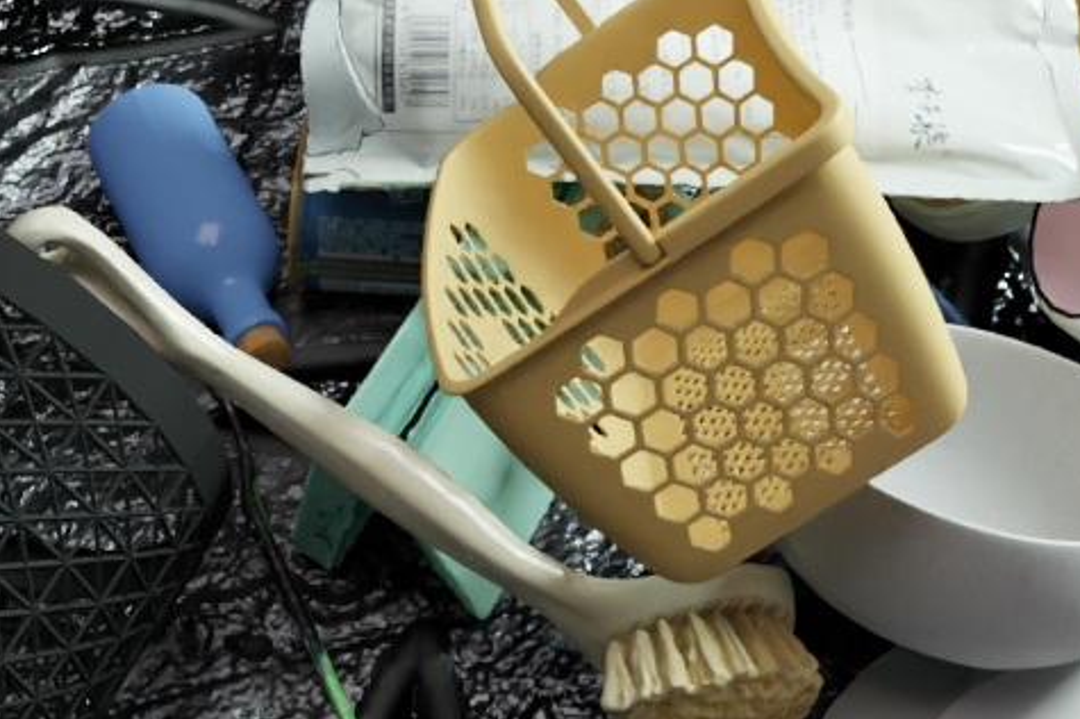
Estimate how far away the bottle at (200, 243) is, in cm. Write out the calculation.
Opposite edges: (126, 90), (276, 368)
Real size ≈ 11.4 cm
Size in the image = √((276 - 126)² + (368 - 90)²) = 316 px
Focal length ≈ 2090 px
Depth = focal length · real size / size in the image = 2090 · 11.4 / 316 = 75.4 cm
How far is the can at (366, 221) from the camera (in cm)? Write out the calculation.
Opposite edges: (301, 127), (301, 293)
Real size ≈ 6.1 cm
Size in the image = 293 - 127 = 166 px
Depth = focal length · real size / size in the image = 2090 · 6.1 / 166 = 76.8 cm
